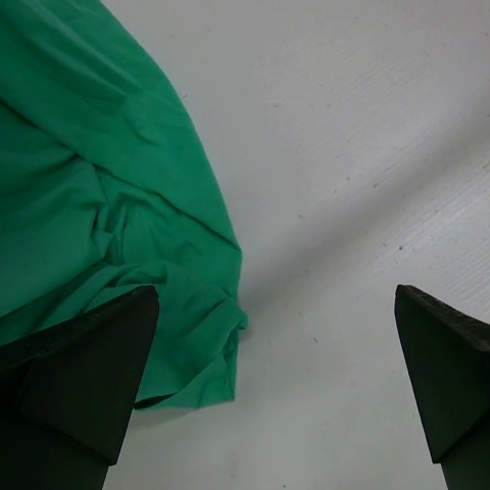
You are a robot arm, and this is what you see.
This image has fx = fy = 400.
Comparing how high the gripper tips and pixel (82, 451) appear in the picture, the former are higher.
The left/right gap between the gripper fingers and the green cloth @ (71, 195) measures 15.2 cm to the left.
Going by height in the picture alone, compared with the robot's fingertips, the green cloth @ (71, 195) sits higher.
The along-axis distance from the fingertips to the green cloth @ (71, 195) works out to 13.3 cm.
